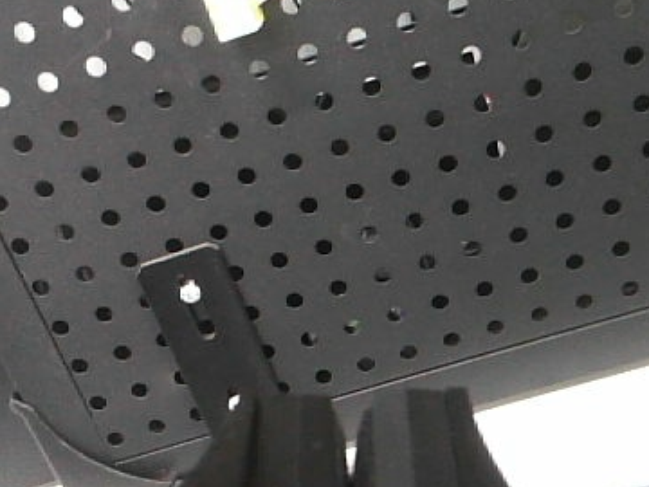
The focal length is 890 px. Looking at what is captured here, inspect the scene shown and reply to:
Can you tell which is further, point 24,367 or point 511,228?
point 24,367

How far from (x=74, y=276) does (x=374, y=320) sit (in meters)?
0.101

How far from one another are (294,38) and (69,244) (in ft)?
0.331

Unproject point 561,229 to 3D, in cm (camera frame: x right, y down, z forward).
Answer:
(7.8, -0.4, 28.9)

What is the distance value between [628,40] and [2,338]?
0.226 meters

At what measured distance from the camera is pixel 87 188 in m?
0.286

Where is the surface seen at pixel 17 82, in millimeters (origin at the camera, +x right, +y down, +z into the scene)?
(-93, -49, 272)

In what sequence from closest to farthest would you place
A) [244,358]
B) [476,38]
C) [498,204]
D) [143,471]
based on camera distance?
1. [476,38]
2. [498,204]
3. [244,358]
4. [143,471]

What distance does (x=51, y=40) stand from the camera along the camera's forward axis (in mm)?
267

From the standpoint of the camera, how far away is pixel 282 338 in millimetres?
306

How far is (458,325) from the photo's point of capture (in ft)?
0.994

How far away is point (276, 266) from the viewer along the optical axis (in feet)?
0.981

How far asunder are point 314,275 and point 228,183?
0.140ft

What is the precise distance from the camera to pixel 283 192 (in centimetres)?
28.5

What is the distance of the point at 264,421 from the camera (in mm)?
105

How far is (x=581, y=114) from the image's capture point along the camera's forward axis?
0.897 ft

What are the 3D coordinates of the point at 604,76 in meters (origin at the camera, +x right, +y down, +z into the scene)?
(0.086, -0.051, 0.269)

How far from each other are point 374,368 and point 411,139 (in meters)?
0.084

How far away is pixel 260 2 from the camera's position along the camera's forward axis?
25.8 centimetres

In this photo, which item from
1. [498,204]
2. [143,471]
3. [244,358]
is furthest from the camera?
[143,471]

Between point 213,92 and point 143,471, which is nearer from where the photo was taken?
point 213,92

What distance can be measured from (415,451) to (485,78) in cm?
19.2

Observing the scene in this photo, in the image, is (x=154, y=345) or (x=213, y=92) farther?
(x=154, y=345)
